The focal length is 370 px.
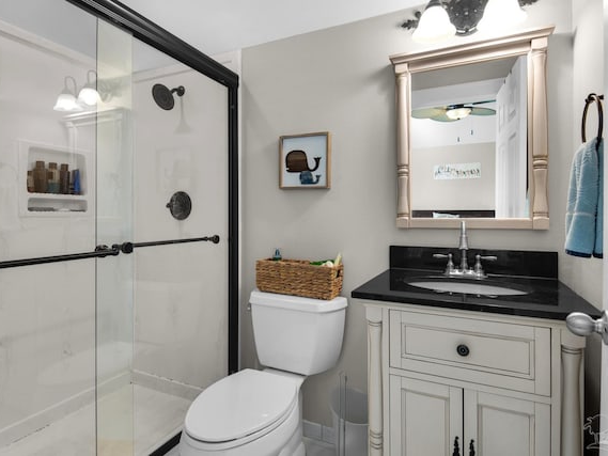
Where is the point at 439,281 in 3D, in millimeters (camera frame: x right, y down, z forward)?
(571, 224, 1536)

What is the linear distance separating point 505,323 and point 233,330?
1.46m

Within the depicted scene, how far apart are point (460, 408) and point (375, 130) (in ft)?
3.99

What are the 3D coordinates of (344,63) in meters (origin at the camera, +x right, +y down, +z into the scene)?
(0.20, -0.83, 1.84)

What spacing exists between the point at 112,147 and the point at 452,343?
140 centimetres

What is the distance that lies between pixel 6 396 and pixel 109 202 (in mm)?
747

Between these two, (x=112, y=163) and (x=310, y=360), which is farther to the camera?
(x=310, y=360)

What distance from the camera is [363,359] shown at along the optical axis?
1805 millimetres

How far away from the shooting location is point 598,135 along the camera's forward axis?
0.88 m

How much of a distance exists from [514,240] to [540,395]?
0.66 meters

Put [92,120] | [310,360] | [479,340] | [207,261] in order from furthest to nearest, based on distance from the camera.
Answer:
[207,261], [310,360], [92,120], [479,340]

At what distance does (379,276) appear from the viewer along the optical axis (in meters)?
1.58

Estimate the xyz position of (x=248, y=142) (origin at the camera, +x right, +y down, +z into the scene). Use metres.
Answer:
(-0.32, -0.49, 2.11)

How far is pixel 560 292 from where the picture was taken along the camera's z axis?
1.27 m

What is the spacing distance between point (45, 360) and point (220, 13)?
1651 mm

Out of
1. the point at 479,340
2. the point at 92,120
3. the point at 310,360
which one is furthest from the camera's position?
the point at 310,360

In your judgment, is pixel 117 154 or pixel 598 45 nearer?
pixel 598 45

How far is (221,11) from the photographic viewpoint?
175cm

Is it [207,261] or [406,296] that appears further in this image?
[207,261]

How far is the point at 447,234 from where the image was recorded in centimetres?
163

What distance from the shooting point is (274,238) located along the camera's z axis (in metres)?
2.04

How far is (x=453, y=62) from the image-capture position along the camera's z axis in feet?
5.25

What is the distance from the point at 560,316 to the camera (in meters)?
1.01
